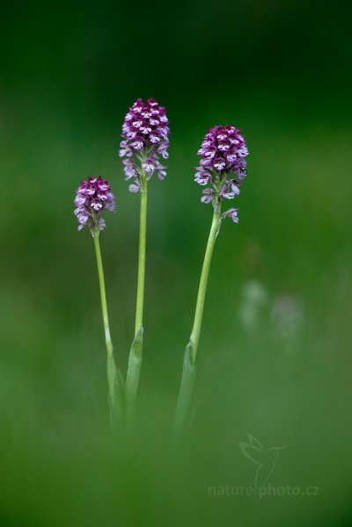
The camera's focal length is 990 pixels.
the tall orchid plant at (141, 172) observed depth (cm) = 46.1
